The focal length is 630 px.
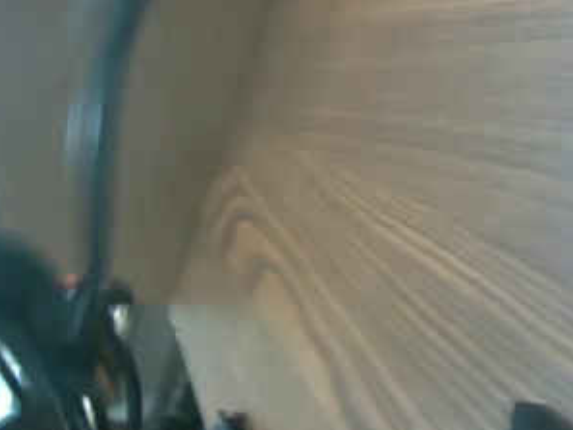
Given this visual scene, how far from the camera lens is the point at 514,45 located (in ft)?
1.073

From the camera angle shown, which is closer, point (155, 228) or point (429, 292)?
point (429, 292)

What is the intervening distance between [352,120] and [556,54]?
0.212 meters

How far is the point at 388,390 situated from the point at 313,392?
0.093 m

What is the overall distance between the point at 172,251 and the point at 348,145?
47.9 cm

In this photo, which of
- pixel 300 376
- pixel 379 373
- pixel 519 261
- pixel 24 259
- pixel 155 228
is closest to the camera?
pixel 24 259

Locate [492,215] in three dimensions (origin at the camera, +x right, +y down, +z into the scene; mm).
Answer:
(102, 0, 309)

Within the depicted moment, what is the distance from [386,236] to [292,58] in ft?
1.124

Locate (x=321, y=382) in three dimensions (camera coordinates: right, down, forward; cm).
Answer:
(2.4, 11.4, 42.8)

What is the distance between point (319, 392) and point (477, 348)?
161 millimetres

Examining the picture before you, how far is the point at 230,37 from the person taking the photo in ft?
2.780

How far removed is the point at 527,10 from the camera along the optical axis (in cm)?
32.5

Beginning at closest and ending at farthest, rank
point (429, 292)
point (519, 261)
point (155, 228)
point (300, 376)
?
point (519, 261)
point (429, 292)
point (300, 376)
point (155, 228)

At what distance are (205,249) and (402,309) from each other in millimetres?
474

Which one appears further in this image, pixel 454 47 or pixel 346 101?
pixel 346 101

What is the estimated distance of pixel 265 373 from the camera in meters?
0.522

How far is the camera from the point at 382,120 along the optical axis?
44.3cm

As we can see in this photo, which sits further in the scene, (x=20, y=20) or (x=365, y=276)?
(x=20, y=20)

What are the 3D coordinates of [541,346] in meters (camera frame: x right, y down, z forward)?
(0.106, 0.054, 0.259)

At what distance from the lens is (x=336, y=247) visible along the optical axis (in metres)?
0.459

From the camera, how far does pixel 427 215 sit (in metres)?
0.363

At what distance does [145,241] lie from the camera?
0.890 metres

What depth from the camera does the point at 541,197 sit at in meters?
0.281
